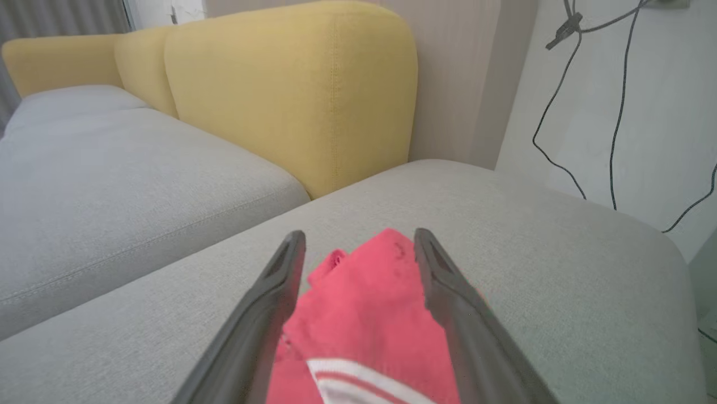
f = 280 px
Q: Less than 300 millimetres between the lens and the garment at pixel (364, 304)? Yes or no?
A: Yes.
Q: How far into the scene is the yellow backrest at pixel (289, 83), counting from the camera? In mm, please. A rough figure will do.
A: 600 millimetres.
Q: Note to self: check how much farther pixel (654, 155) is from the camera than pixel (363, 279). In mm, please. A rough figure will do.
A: 444 millimetres.
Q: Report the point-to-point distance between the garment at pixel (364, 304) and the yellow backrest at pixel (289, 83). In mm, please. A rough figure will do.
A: 567 millimetres.
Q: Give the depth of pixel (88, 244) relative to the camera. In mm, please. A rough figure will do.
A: 378 millimetres.
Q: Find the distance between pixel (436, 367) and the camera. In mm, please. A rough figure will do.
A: 130 millimetres.
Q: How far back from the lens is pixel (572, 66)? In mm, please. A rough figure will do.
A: 681 millimetres.
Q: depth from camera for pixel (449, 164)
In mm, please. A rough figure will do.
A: 642 millimetres.
